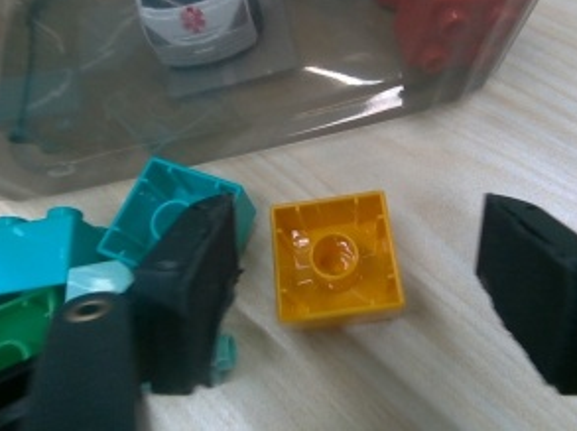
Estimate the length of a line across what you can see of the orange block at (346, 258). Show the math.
Actual size ≈ 3.2 cm
Endpoints: (274, 269), (395, 252)
Apparent size = √((395 - 274)² + (269 - 252)²) = 122 px
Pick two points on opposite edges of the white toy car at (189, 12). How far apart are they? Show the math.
Actual size ≈ 4.3 cm
Endpoints: (138, 12), (260, 12)
Apparent size = 260 - 138 = 122 px
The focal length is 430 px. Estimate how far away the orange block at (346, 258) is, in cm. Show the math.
Depth = focal length × actual size / apparent size = 430 × 3.2 / 122 = 11.3 cm
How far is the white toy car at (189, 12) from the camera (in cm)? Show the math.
Depth = focal length × actual size / apparent size = 430 × 4.3 / 122 = 15.2 cm
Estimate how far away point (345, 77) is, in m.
0.161
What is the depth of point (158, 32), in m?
0.153
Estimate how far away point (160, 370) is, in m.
0.067
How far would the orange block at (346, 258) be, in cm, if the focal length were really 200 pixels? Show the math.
Depth = focal length × actual size / apparent size = 200 × 3.2 / 122 = 5.2 cm
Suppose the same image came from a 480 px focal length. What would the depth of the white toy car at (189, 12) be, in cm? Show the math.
Depth = focal length × actual size / apparent size = 480 × 4.3 / 122 = 16.9 cm
